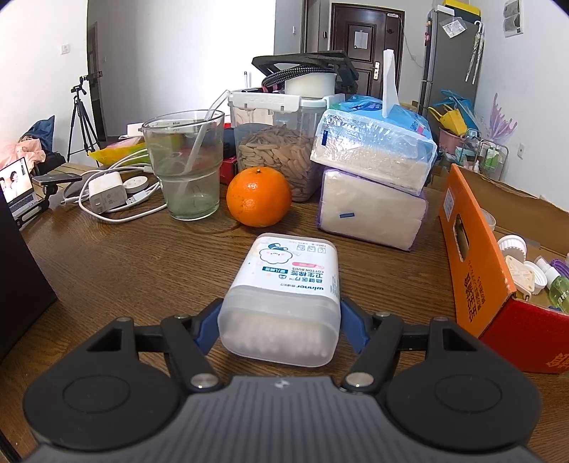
Depth reading at the wooden table at (125,271), in centimeters?
Answer: 20.5 centimeters
Is the orange cardboard box at (473,271) nearer the camera than the orange fruit at (259,197) is?
Answer: yes
How far do you reckon the wooden table at (125,271) is from the orange cardboard box at (473,271), in centimeters?
Answer: 28.5 centimeters
Which sits further from the lens, pixel (280,312) or the charger at (107,191)?
Answer: the charger at (107,191)
If I'm looking through this camera, how far away is pixel (162,109), in centimeters?
Answer: 265.6 centimeters
Which one is more distant from the lens: pixel (106,263) or pixel (436,118)?
Answer: pixel (436,118)
Estimate the distance that separates the charger at (107,191) and the orange fruit at (259,197). In centimeters, please.
Answer: 19.6 centimeters
